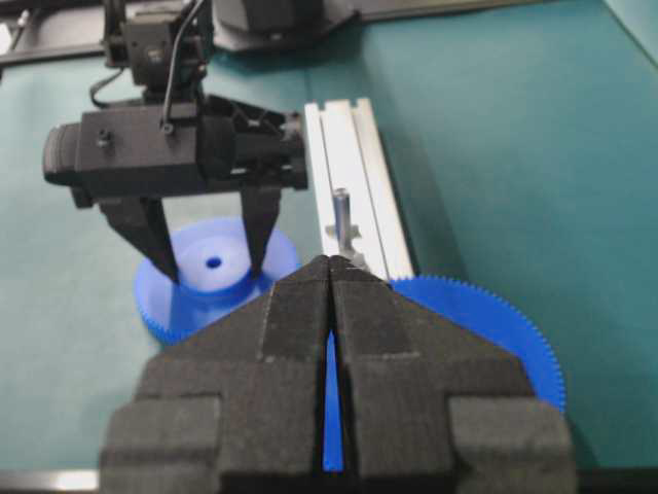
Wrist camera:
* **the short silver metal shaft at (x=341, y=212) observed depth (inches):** 19.0
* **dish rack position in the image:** no dish rack visible
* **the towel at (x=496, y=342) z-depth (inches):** towel not visible
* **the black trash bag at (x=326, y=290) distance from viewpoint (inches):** no black trash bag visible
